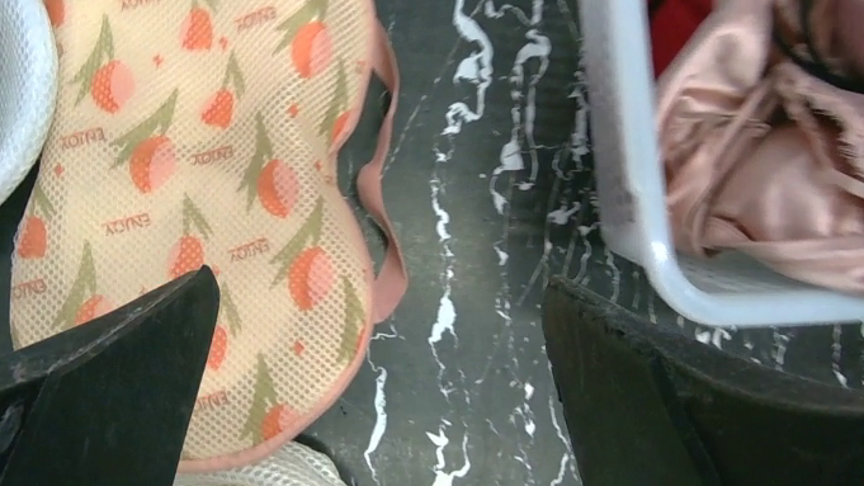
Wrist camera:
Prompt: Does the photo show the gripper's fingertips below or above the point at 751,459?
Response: Above

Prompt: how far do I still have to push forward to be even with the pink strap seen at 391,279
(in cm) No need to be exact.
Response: ~10 centimetres

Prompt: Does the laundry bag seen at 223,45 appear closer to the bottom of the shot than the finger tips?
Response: No

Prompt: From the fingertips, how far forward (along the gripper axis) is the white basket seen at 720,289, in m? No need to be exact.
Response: ~0.06 metres

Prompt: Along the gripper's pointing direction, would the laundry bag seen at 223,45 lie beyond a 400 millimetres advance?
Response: No

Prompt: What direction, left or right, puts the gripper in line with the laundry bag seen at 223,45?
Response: Left

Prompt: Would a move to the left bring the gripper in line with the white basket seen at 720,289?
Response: No

